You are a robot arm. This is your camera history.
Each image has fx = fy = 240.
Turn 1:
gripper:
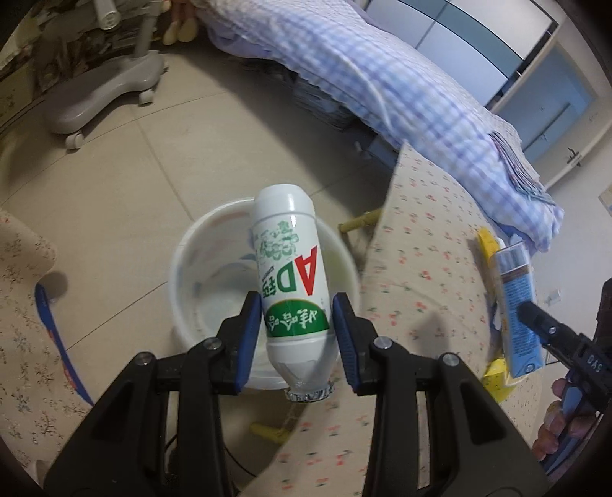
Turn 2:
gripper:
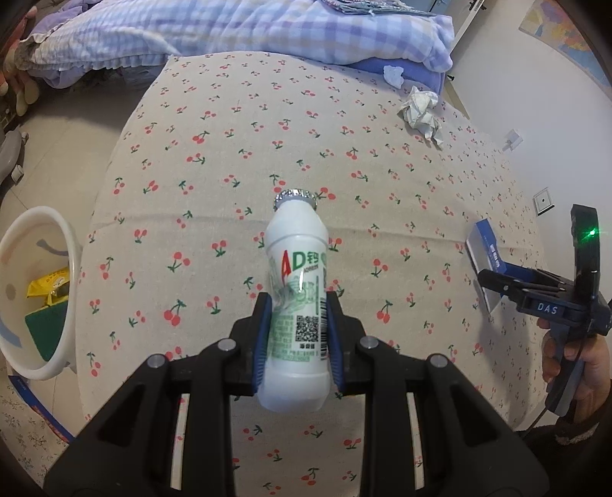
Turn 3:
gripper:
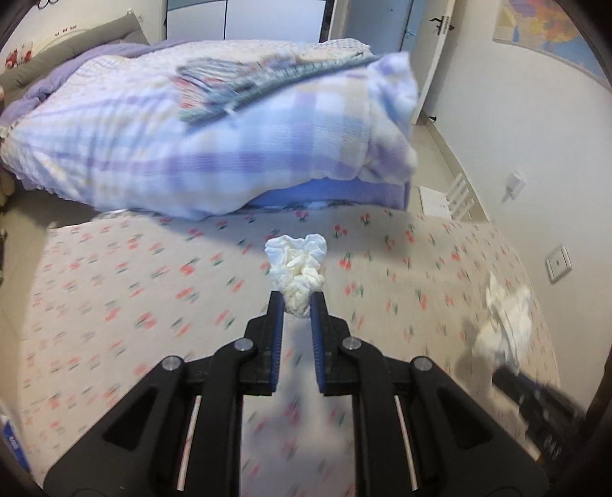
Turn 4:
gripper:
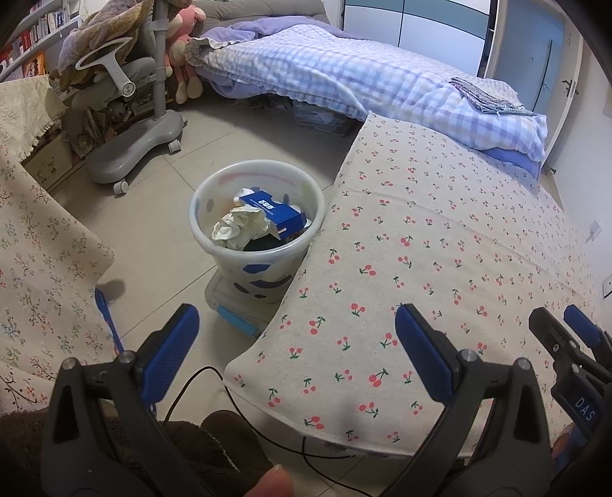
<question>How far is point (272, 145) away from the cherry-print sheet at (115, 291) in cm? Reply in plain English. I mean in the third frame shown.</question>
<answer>Somewhere around 21.8 centimetres.</answer>
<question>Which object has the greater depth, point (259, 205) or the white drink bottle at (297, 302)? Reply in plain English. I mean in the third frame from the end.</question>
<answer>My answer is point (259, 205).</answer>
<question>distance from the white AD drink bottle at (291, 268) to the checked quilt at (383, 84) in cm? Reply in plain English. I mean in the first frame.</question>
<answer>My estimate is 58.2 centimetres.</answer>
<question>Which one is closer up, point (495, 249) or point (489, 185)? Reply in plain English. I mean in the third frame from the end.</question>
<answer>It looks like point (495, 249) is nearer.</answer>
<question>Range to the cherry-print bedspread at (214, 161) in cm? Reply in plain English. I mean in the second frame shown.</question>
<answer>Looks like 18.9 centimetres.</answer>
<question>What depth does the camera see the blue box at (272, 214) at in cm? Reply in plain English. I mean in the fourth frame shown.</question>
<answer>32.6 centimetres or so.</answer>
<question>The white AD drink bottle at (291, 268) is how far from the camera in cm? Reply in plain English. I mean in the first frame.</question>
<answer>Its depth is about 11.0 centimetres.</answer>
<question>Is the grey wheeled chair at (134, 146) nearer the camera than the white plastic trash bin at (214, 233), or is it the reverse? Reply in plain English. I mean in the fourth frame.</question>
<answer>Pretty sure it's the white plastic trash bin.</answer>
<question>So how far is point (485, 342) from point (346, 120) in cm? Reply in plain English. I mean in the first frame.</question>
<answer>approx 90.3 centimetres</answer>
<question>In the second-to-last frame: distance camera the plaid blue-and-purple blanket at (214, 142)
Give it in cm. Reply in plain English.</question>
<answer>The camera is 18.4 centimetres from the plaid blue-and-purple blanket at (214, 142).</answer>
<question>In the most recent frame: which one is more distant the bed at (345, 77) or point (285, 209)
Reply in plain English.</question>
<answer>The bed at (345, 77) sits farther back.</answer>
